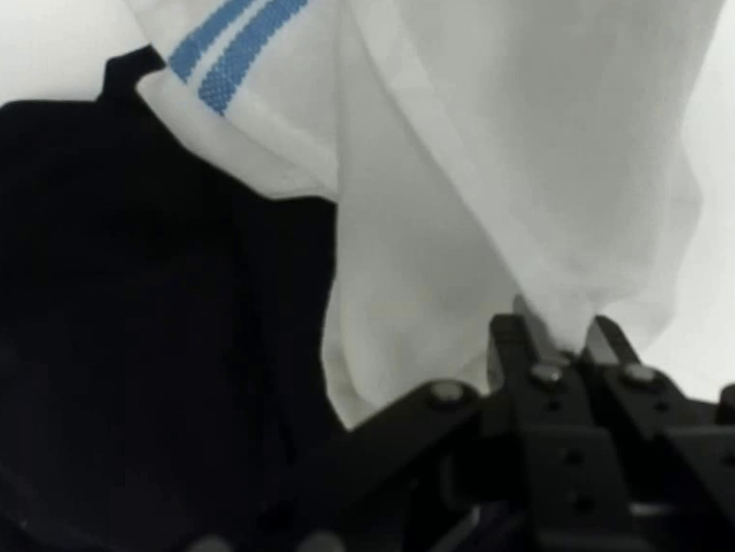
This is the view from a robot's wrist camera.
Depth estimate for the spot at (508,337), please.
approx. 150 millimeters
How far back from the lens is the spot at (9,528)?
approx. 272 millimeters
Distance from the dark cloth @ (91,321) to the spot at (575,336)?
approx. 166 millimeters
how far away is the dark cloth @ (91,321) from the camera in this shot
approx. 243 millimeters
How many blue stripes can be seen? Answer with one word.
Two
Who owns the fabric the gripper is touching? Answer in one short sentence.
I can't tell who owns it from the photo.
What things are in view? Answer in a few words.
White cloth, black cloth, black gripper, white surface
